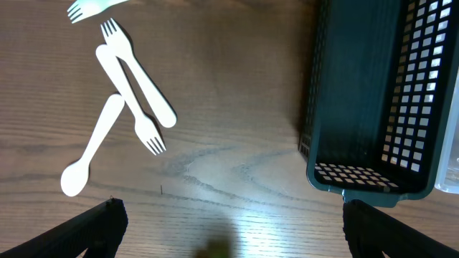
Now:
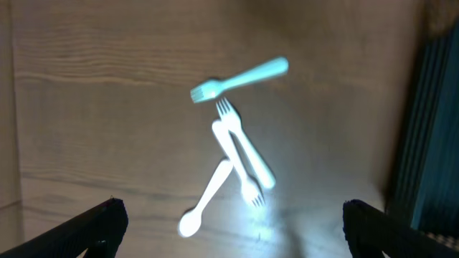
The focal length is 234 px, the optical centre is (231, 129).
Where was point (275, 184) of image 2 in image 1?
[175, 123]
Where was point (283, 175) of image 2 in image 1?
[186, 110]
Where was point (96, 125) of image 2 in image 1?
out of view
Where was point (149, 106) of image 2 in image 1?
[11, 28]
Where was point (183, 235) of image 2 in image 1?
[66, 195]
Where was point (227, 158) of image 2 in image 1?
[117, 93]
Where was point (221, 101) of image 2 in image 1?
[106, 21]
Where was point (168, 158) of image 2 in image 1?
[42, 97]
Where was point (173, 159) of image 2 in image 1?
[49, 98]
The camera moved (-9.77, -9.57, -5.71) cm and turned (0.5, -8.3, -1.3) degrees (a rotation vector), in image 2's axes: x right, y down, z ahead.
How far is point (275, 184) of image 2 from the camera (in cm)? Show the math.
Same point in image 1: (175, 123)
Lens distortion: small
Without the rotation = (175, 123) rotated by (-0.5, 8.3, 1.3) degrees = (210, 124)
Disparity in x = 210 - 275 = -65 px
Pixels from centre = 210 - 231 = -21 px
Depth = (focal length × move right - pixels from centre × move ahead) / disparity = (234 × (-9.77) - (-21) × (-5.71)) / (-65) = (-2286.18 - 119.91) / (-65) = -2406.09 / (-65) = 37.0 cm
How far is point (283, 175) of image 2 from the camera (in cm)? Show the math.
Same point in image 1: (186, 110)
Lens distortion: small
Without the rotation = (186, 110) rotated by (-0.5, 8.3, 1.3) degrees = (221, 112)
Disparity in y = 112 - 175 = -63 px
Pixels from centre = 112 - 129 = -17 px
Depth = (focal length × move down - pixels from centre × move ahead) / disparity = (234 × (-9.57) - (-17) × (-5.71)) / (-63) = (-2239.38 - 97.07) / (-63) = -2336.45 / (-63) = 37.1 cm
